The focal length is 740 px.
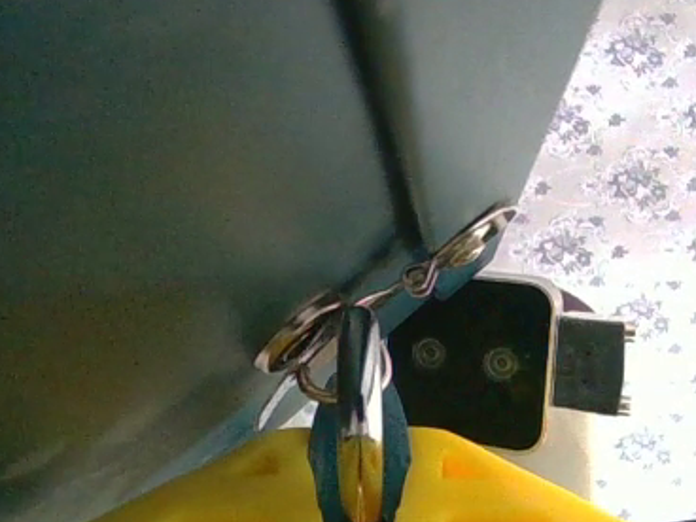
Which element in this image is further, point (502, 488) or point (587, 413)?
point (587, 413)

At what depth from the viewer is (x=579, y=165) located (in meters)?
0.652

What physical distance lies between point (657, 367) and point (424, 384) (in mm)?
533

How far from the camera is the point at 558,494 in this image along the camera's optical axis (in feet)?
0.250

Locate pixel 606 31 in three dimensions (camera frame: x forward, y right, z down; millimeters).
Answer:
(638, 227, -202)

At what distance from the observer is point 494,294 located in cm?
18.7

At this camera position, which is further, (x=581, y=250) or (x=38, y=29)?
(x=581, y=250)

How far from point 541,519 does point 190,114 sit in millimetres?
51

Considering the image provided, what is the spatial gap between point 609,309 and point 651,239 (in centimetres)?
7.1

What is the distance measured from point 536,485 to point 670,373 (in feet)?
2.099

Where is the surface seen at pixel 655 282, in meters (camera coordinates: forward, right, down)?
(0.652, 0.269, 0.019)

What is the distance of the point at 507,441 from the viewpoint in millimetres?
186

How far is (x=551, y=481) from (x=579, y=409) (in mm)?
19

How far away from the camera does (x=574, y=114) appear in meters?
0.649

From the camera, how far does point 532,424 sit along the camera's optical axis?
7.24 inches

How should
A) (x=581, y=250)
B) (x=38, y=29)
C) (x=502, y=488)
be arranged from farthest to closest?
(x=581, y=250) → (x=502, y=488) → (x=38, y=29)

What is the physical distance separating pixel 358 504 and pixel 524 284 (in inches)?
4.70

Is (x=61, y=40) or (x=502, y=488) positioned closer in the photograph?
(x=61, y=40)

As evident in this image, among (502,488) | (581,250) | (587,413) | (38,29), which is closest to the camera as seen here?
(38,29)

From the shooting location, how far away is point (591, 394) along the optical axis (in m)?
0.188

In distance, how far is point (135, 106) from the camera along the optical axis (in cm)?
4.1

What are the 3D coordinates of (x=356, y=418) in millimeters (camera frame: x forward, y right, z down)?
(78, 1, 16)

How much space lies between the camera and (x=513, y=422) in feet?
0.608
